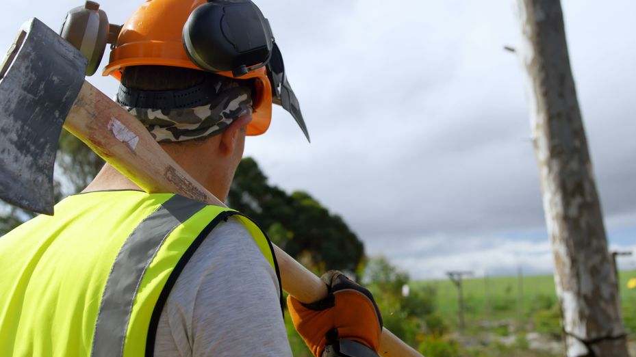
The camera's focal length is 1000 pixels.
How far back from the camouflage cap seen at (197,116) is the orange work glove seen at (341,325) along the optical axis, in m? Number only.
0.20

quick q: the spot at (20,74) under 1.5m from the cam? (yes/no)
yes

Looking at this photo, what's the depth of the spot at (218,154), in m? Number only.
1.34

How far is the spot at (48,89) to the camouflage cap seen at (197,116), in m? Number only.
0.20

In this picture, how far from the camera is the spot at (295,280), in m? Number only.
1.49

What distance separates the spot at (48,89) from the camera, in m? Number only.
1.15

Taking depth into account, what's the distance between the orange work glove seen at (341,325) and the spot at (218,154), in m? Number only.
0.33

